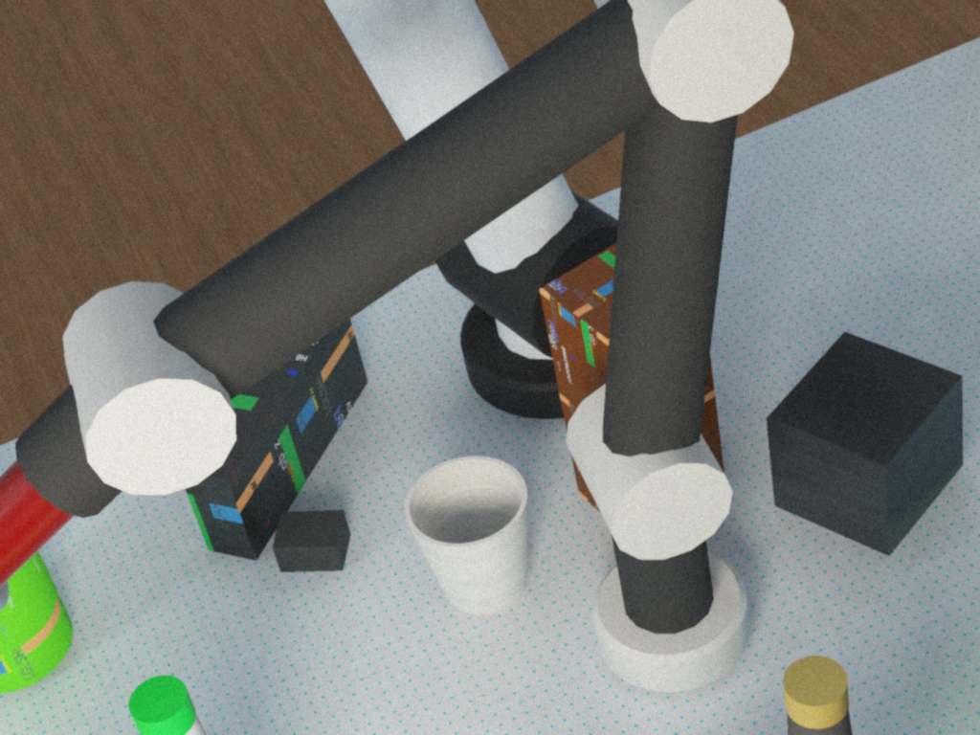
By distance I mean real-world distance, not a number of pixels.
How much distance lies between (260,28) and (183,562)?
226.4 centimetres

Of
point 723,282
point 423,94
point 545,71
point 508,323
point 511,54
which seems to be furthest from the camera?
point 511,54

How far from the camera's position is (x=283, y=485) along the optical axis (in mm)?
1403

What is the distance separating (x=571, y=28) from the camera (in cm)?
98.5

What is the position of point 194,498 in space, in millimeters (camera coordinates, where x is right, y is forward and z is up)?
(-199, 1360, -88)

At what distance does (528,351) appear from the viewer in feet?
4.706

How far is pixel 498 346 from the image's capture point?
1453 mm

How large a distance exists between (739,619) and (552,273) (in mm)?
269

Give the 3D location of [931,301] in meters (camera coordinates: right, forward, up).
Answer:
(0.320, 1.466, 0.048)

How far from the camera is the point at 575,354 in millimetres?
1262

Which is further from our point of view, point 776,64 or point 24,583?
point 24,583

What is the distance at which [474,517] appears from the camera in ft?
4.385

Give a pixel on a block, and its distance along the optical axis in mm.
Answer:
(311, 541), 1356 mm

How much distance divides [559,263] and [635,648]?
0.893 feet

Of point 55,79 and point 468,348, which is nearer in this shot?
point 468,348

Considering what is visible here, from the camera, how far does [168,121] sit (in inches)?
132.45

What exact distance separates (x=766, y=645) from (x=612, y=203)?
470 millimetres

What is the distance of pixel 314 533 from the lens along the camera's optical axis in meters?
1.360
